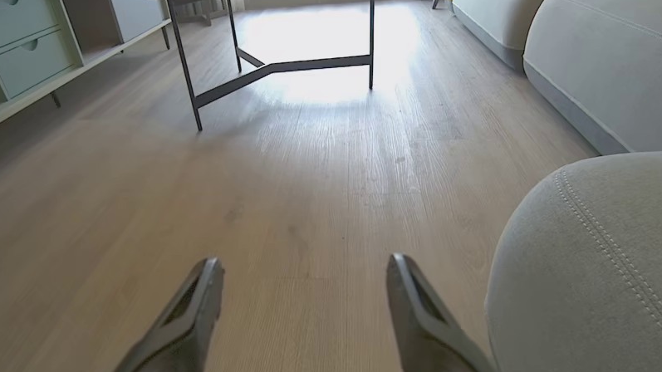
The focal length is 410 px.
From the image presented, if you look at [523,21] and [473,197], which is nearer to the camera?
[473,197]

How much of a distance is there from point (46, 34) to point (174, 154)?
0.751 metres

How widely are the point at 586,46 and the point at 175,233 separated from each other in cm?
109.3

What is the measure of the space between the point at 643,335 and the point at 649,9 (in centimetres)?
96.2

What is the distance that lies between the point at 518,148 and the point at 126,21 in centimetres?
179.9

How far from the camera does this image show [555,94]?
122.6 centimetres

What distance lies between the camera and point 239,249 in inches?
33.98

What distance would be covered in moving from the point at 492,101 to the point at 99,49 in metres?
1.679

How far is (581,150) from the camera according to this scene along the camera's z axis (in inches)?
43.26

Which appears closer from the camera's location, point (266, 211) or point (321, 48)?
point (266, 211)

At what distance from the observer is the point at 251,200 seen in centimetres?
101.5

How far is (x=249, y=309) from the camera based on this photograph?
2.376 ft

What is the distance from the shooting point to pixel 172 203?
1027mm

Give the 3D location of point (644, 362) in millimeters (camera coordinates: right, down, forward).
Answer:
(203, 115, 270)

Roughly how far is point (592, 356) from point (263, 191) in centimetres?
83.3

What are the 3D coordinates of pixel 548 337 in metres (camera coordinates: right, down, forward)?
(0.193, 0.135, 0.370)

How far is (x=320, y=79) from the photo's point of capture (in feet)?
5.661

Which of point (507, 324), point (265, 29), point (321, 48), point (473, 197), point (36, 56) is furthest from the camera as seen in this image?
point (265, 29)

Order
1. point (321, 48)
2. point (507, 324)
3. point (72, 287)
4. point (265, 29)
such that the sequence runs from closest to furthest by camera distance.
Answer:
point (507, 324) → point (72, 287) → point (321, 48) → point (265, 29)

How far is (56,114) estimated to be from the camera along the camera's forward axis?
65.32 inches

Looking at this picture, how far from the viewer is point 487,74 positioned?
1617 mm

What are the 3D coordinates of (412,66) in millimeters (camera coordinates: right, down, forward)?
(339, -498, 1758)

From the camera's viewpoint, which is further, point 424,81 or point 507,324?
point 424,81
